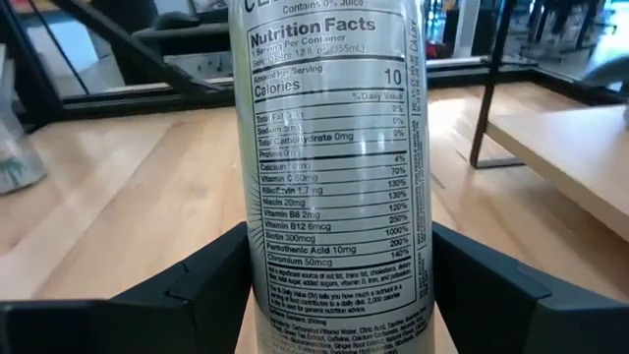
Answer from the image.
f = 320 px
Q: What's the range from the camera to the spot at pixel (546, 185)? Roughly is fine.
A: The depth is 10 inches.
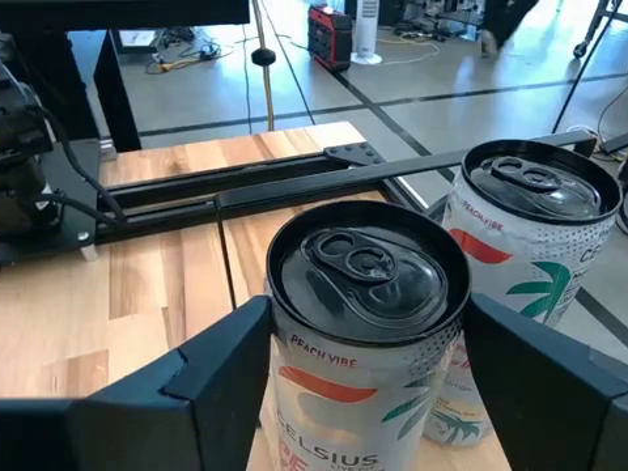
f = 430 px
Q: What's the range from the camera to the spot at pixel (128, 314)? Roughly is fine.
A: The depth is 14 inches.
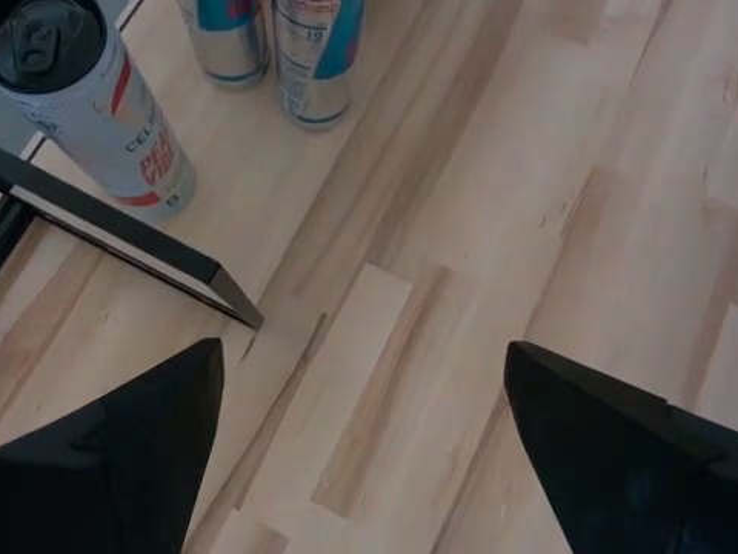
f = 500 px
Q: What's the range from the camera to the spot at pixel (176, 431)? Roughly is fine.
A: The depth is 3 inches.
